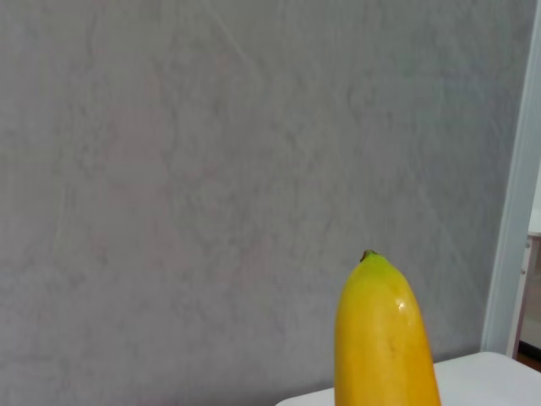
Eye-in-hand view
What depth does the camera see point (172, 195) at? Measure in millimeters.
It's about 517 millimeters away.
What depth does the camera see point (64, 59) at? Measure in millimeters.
It's about 443 millimeters away.
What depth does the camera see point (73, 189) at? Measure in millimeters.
It's about 469 millimeters away.
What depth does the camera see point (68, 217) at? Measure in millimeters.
It's about 472 millimeters away.
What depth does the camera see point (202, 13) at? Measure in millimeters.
It's about 494 millimeters away.
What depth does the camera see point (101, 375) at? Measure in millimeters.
It's about 521 millimeters away.
